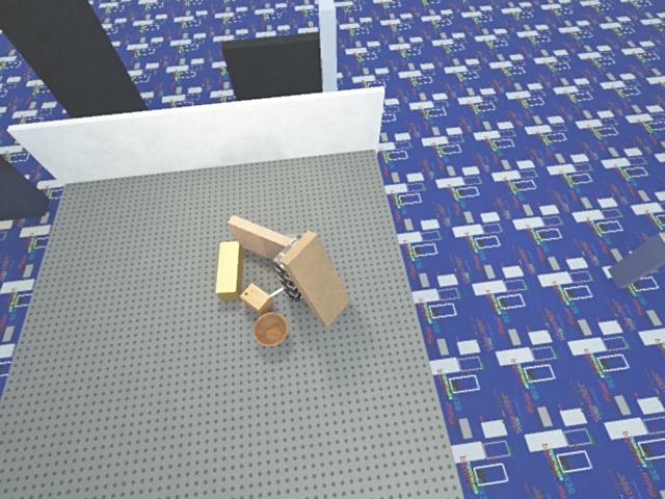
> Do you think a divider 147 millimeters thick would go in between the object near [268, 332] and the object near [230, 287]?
no
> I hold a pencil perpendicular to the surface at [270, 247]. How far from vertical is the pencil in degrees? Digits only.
90
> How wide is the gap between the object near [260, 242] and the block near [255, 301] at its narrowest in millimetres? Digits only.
105
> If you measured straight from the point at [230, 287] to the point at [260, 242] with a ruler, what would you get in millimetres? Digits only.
144
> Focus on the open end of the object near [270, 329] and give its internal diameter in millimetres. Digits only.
80
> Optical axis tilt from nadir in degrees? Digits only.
30
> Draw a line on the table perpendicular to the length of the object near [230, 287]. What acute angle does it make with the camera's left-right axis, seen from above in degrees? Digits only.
2
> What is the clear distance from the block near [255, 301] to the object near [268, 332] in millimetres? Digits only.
12
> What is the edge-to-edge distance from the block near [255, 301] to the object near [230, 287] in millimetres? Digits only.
16
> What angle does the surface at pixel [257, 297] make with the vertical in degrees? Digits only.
90
